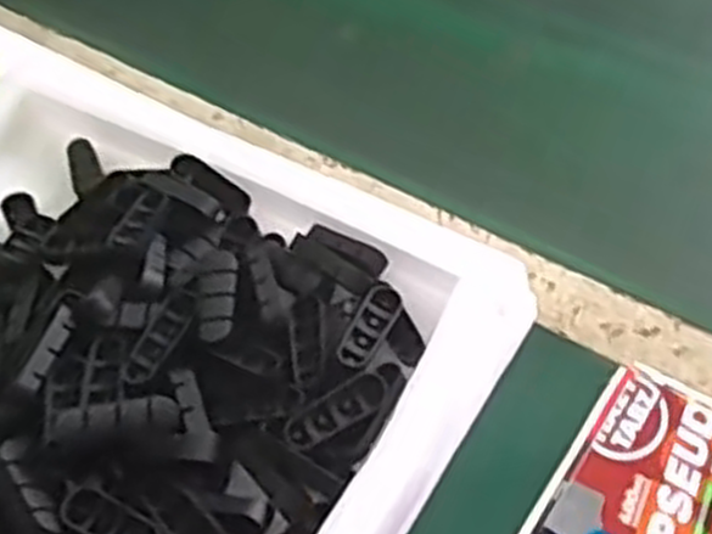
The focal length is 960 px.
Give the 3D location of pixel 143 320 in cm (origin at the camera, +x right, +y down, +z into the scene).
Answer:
(-9.6, 2.3, 47.6)

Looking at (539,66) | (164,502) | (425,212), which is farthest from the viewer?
(539,66)

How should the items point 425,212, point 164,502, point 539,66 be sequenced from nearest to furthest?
point 164,502, point 425,212, point 539,66

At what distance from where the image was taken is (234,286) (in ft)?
1.546

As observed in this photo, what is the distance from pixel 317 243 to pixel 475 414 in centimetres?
11.5

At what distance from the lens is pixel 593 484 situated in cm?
41.9

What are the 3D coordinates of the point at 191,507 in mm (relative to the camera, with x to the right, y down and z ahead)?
(-62, 94, 412)

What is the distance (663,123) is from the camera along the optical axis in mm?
604

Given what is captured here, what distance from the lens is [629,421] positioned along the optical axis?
1.413 ft

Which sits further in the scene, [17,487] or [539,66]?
[539,66]

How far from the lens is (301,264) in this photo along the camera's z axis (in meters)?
0.486

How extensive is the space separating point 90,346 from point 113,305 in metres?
0.020

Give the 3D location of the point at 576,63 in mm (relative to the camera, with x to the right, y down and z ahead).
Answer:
(150, -138, 634)

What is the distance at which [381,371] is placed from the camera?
45.5 cm

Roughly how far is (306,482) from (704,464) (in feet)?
0.569

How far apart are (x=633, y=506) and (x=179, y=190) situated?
0.280 meters

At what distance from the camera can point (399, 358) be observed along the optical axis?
46.1 cm

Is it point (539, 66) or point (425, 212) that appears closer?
point (425, 212)

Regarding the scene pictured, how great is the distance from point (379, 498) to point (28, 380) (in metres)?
0.163

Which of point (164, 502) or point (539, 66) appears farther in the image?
point (539, 66)

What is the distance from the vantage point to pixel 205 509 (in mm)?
413

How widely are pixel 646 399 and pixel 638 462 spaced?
3.0cm

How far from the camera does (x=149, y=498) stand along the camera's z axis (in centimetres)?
41.7
